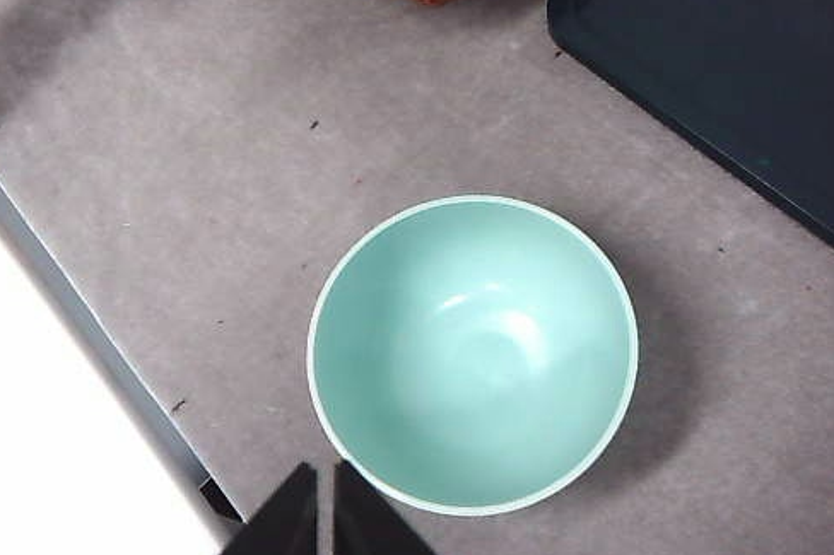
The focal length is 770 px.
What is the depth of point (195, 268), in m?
0.390
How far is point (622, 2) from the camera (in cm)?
35.7
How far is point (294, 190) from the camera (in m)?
0.386
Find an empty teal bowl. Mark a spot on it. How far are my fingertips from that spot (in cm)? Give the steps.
Where the fingertips would meet: pixel (327, 488), depth ≈ 12.3 cm
Empty teal bowl: pixel (474, 354), depth ≈ 32.8 cm
Ahead = object depth - fingertip depth = 32.8 - 12.3 = 20.5 cm
Right of the fingertips ≈ 6.4 cm
Down from the fingertips ≈ -0.8 cm
Straight-line distance = √(ahead² + right² + down²) = √(20.5² + 6.4² + (-0.8)²) = 21.5 cm
